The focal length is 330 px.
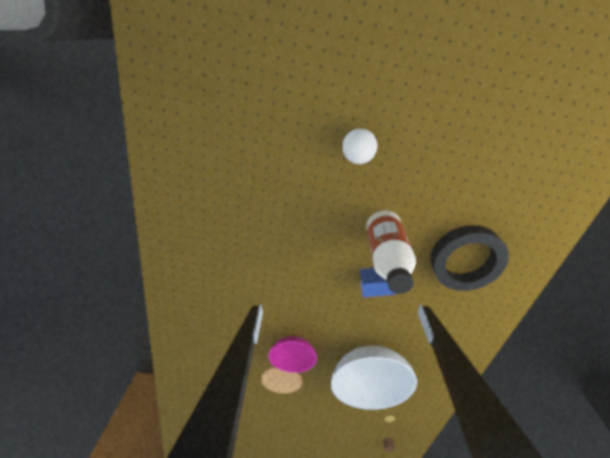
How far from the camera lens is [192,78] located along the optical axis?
0.41 metres

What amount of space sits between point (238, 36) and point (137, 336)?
5.553ft

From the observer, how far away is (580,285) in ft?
4.47

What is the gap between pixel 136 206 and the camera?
1.657 ft

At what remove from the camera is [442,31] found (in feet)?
1.19

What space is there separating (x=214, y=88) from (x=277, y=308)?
0.38 metres

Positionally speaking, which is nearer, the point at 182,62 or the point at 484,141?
the point at 182,62

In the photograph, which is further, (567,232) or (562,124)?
(567,232)

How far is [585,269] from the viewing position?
1317 millimetres

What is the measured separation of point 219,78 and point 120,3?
0.411 ft

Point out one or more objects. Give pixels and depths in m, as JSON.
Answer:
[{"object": "ball", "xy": [360, 145], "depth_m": 0.394}, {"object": "bottle", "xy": [390, 251], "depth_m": 0.402}, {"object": "cylinder", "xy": [389, 444], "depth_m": 0.795}, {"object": "block", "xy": [374, 284], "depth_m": 0.508}, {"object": "bowl", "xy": [292, 355], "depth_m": 0.656}, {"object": "coaster", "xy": [281, 381], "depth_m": 0.704}]

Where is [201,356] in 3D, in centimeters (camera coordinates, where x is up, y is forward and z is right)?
(-26.4, 68.2, -21.3)

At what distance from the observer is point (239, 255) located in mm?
541

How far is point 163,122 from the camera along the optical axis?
0.44 meters

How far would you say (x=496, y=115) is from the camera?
0.41m

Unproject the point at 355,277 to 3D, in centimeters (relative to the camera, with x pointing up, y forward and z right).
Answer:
(-8.3, 55.3, 8.5)

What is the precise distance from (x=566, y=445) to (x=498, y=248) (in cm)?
243.7

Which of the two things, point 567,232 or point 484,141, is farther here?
point 567,232
